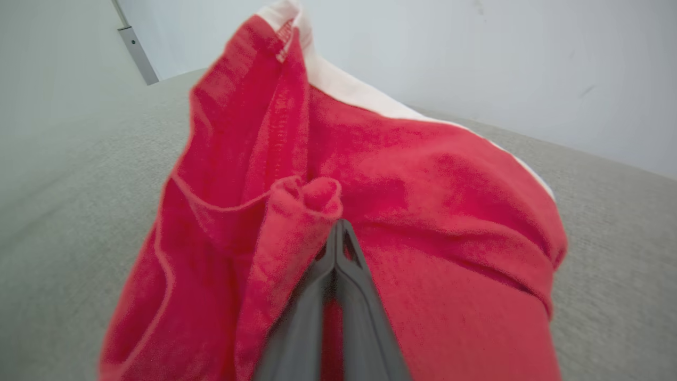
Depth of the spot at (484, 31) minus depth of the spot at (140, 153)?
10.5 cm
Depth of the spot at (606, 96) minus depth of the spot at (594, 232)?
14.5 cm
Depth of the spot at (594, 208) minus depth of the spot at (107, 286)?
2.3 cm
Let me know the depth of the spot at (627, 53).
26.3 cm
Report the point-to-point distance between the spot at (484, 31) and the spot at (594, 232).
30.1 cm
From the spot at (606, 96), how far is the spot at (627, 53)?
4.8 cm
